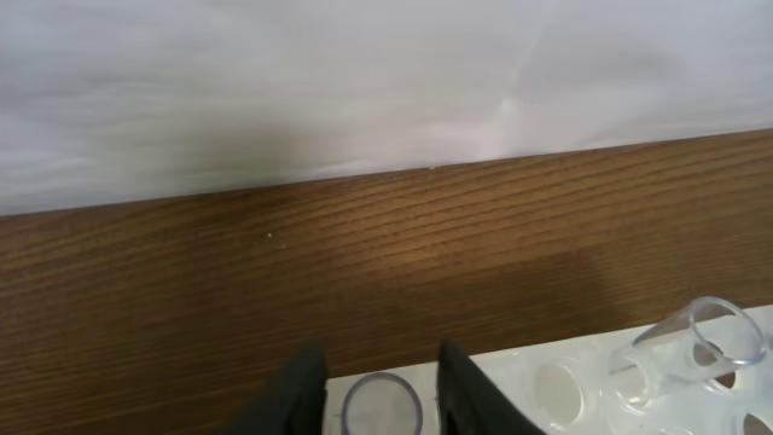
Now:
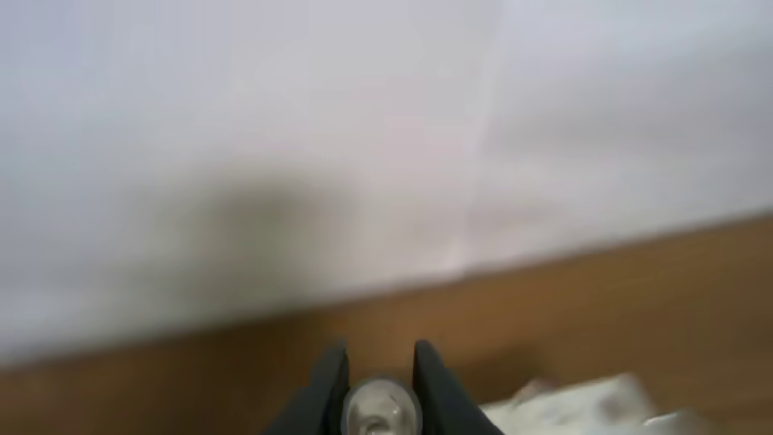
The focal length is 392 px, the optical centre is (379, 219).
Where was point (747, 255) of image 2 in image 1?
out of view
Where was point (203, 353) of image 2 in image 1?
[129, 230]
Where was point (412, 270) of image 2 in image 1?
[440, 133]
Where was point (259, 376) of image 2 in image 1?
[209, 266]
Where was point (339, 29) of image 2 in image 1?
out of view
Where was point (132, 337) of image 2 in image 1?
[19, 200]
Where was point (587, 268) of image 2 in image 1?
[671, 160]
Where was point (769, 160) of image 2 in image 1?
out of view
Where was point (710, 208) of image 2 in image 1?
out of view
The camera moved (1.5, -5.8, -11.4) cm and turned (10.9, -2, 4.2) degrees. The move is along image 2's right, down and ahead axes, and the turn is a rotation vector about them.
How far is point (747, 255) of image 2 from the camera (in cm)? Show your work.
In image 1: out of view, so can't triangulate
Estimated depth ≈ 42.2 cm
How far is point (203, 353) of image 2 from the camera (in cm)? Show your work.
In image 1: (129, 230)
Lens distortion: small
Corrected for the turn = (129, 230) rotated by (-10.9, 2, -4.2) degrees = (145, 323)
Shift in x = 145 − 203 = -58 px
Pixels from centre = 145 − 379 = -234 px
Depth = (focal length × move right − pixels from centre × move ahead) / shift = (392 × 1.5 − (-234) × (-11.4)) / (-58) = (588 − 2667.6) / (-58) = -2079.6 / (-58) = 35.9 cm
